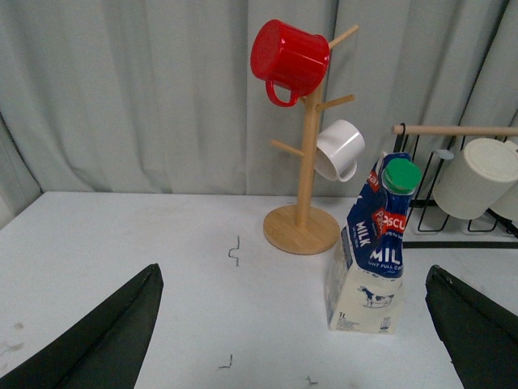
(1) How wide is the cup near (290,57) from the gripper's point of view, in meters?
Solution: 0.088 meters
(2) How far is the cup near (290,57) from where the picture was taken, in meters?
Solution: 0.349 meters
